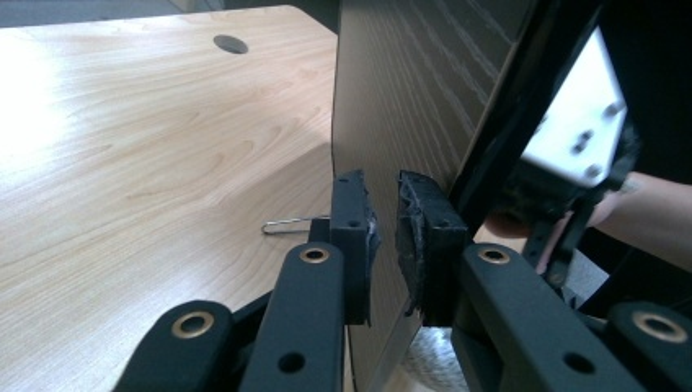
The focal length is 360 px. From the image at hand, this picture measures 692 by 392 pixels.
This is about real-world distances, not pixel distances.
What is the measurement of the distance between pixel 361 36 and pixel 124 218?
22.1 cm

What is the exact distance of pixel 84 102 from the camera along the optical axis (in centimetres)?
33.1

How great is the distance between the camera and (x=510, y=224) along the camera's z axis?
0.742 ft

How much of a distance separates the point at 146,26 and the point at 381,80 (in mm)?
415

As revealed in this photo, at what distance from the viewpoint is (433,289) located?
0.083 m

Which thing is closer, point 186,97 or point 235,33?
point 186,97

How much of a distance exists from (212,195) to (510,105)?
11.50 inches

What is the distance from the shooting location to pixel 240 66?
47.7 centimetres

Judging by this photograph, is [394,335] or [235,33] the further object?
[235,33]

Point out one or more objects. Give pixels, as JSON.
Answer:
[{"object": "small bent wire", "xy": [284, 224]}]

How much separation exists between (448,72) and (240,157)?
306 mm

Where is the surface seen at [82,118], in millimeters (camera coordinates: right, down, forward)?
(-238, -70, 318)

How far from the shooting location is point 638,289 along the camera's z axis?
454 millimetres

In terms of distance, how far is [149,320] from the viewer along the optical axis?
0.231 metres

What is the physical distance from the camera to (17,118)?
11.49 inches

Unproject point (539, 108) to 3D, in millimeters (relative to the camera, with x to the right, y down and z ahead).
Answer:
(37, -17, 67)

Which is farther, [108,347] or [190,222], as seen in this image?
[190,222]

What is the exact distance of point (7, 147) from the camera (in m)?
0.272
